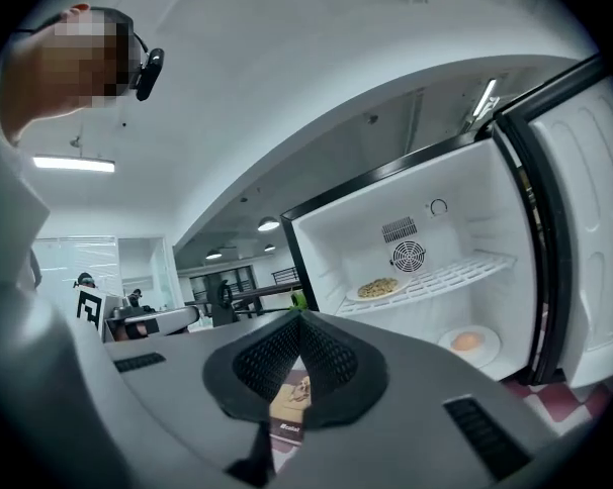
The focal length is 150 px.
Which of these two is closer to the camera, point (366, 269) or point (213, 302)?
point (366, 269)

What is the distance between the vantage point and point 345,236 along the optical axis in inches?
17.26

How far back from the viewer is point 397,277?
1.215ft

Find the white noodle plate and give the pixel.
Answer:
(379, 286)

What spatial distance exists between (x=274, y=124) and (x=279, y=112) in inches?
5.27

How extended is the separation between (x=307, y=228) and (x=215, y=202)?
1919 millimetres

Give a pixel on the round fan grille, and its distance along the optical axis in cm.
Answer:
(408,254), 35.3 cm

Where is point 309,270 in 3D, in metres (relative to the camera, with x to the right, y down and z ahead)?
(0.005, 0.045, 0.266)

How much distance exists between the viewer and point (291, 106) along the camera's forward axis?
1.081 metres

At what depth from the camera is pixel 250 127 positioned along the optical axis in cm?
131.5

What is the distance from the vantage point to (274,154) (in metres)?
1.271

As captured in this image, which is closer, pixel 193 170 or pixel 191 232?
pixel 193 170

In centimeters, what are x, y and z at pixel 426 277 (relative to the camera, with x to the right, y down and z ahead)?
(26.4, 7.4, 28.8)

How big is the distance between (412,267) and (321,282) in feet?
0.827

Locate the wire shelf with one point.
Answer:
(453,271)

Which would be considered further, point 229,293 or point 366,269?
point 229,293

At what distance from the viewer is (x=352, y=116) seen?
102.5 cm

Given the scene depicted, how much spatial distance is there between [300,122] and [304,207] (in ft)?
4.062

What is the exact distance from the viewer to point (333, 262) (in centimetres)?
36.9

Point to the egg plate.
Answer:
(468, 343)

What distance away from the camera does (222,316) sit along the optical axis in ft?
2.691
